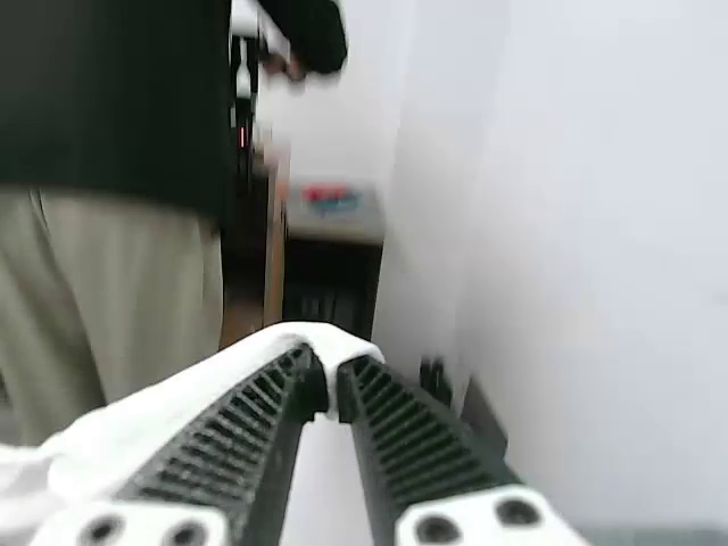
Prompt: Which is the more faraway one, the spot at pixel (96, 146) or the spot at pixel (516, 333)?
Response: The spot at pixel (516, 333)

Prompt: Find the distance between the spot at pixel (328, 272) and the camera.
Response: 1268 mm

Prompt: Between the spot at pixel (436, 61) and the spot at pixel (96, 146), how far is it?
Response: 671 mm

Prompt: depth check: the spot at pixel (700, 503) vs the spot at pixel (436, 61), which is farther
Response: The spot at pixel (436, 61)

Prompt: whats closer to the camera the spot at pixel (598, 504) or the spot at pixel (523, 339)
Response: The spot at pixel (598, 504)

